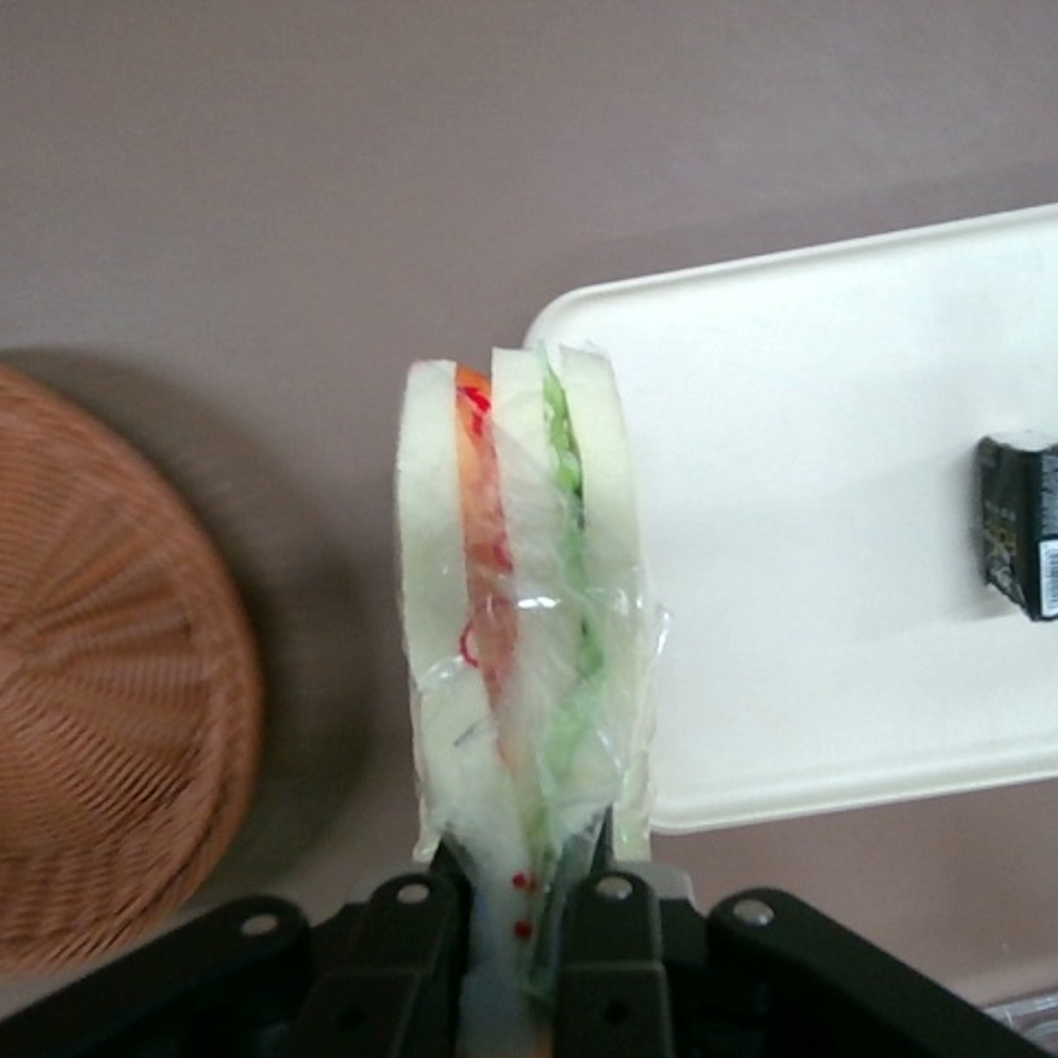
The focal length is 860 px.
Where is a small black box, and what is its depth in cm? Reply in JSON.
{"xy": [1034, 527], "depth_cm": 34.6}
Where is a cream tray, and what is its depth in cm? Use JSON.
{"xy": [810, 574], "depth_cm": 40.9}
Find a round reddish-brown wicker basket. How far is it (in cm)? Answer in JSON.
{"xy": [60, 686], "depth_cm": 41.3}
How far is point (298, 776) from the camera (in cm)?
43.7
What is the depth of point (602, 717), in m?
0.138
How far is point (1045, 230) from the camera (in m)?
0.370
